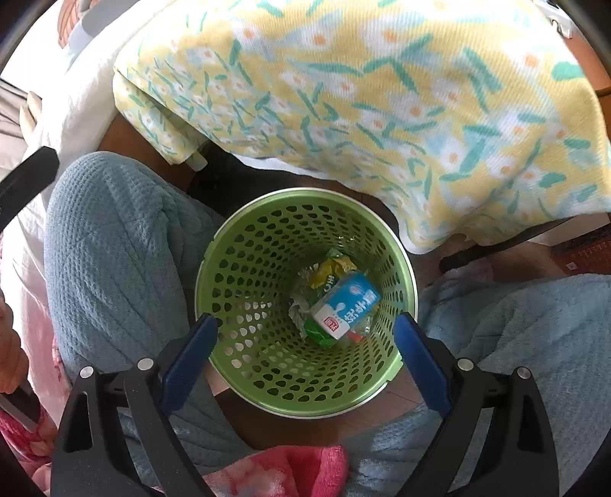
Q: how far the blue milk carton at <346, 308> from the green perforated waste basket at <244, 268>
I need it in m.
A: 0.175 metres
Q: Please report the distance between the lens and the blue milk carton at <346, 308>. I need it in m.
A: 0.373 metres
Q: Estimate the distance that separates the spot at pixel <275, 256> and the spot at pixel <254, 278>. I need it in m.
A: 0.054 metres
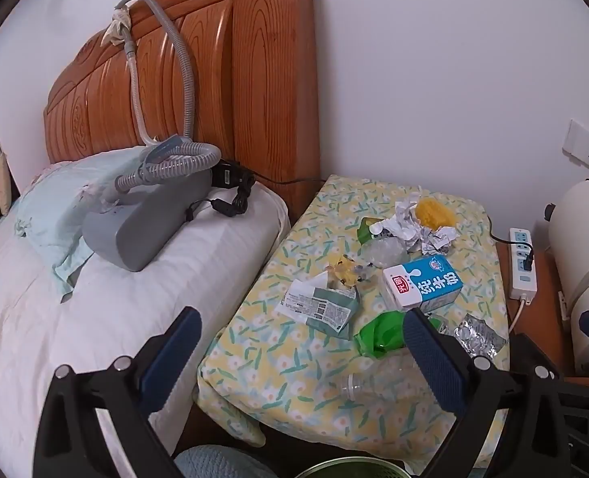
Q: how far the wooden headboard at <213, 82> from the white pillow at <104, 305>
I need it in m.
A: 0.425 metres
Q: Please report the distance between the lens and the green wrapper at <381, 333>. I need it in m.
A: 0.251 metres
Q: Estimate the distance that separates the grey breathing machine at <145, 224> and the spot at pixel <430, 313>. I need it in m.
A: 0.428 metres
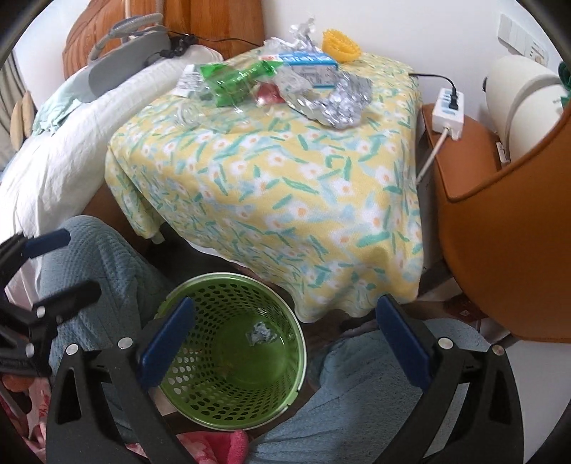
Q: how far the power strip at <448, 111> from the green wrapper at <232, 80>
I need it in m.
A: 0.350 metres
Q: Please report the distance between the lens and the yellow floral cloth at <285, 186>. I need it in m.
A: 0.160 metres
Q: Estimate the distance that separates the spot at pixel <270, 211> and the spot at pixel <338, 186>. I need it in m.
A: 0.056 metres
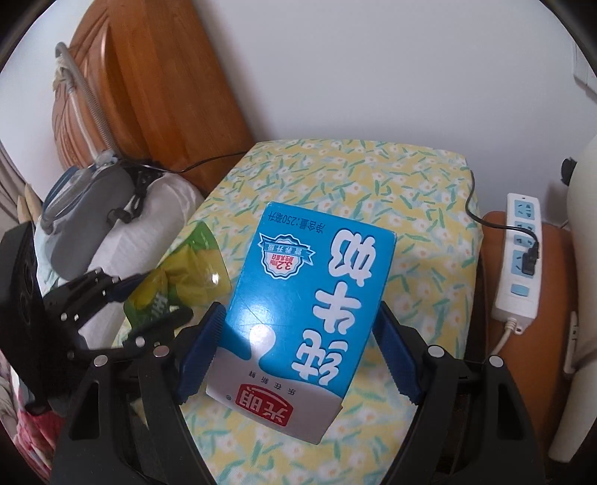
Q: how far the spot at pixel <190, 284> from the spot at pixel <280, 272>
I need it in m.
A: 0.097 metres
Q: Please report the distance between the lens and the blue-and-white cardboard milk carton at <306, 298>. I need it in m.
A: 0.092 metres
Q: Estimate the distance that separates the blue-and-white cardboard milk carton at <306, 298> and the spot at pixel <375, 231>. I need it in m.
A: 0.040 metres
